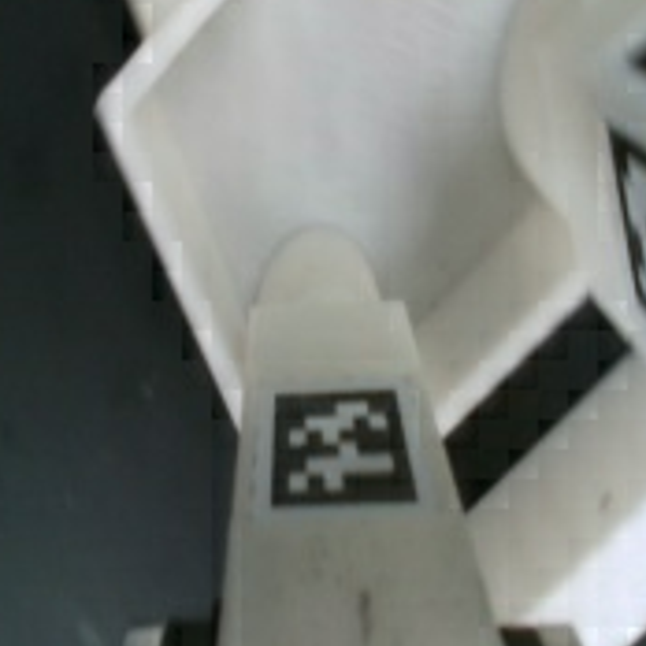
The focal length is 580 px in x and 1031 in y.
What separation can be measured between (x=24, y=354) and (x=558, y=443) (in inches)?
5.44

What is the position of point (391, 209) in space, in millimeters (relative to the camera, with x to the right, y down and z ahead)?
(17, -15, 144)

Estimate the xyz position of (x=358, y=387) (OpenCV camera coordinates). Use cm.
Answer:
(0.5, 0.6, 9.0)

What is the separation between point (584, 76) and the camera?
0.325 feet

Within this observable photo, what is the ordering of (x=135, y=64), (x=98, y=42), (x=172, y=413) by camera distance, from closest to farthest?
1. (x=135, y=64)
2. (x=98, y=42)
3. (x=172, y=413)

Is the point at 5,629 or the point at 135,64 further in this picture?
the point at 5,629

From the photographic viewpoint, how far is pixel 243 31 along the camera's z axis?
0.431 feet

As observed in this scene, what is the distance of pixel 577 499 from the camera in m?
0.147

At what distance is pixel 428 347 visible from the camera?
143mm

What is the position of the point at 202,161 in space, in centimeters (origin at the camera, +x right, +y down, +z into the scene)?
(-2.8, -2.1, 13.6)

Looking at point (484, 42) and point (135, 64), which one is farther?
point (484, 42)

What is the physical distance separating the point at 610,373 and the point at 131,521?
0.427ft

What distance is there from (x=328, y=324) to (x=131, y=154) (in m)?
0.041

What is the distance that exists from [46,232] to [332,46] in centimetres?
7.1

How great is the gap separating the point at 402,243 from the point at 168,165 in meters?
0.057

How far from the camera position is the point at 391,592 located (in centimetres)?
6.6

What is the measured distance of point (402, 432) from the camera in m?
0.083

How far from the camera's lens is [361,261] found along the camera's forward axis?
144 mm

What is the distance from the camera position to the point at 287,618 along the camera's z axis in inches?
2.51

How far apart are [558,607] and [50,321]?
128mm

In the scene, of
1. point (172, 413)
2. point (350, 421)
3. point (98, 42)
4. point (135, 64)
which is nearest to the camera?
point (350, 421)

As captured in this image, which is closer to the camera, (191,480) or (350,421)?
(350,421)

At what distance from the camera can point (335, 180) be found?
141 mm
